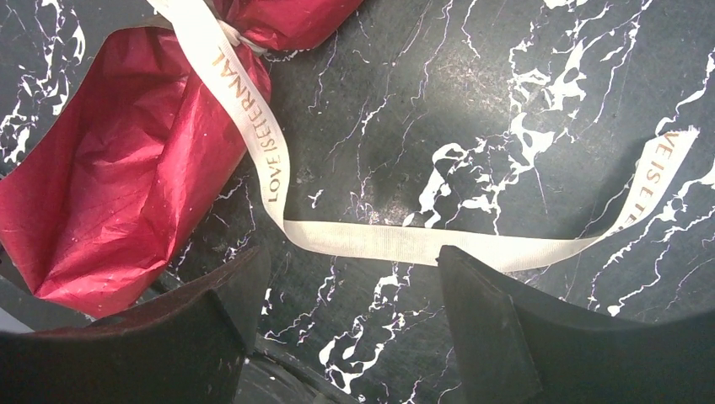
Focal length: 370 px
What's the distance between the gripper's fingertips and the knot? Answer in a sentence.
The knot lies roughly 13.9 centimeters from the fingertips.
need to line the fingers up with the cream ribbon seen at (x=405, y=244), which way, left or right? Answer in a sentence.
In this image, the cream ribbon seen at (x=405, y=244) sits on the gripper's right.
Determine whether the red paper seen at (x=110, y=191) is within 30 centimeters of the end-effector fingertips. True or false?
true
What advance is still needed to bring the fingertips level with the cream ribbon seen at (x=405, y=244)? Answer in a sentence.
Along the gripper's pointing direction, the cream ribbon seen at (x=405, y=244) lies ahead of the fingertips by 6.3 centimeters.
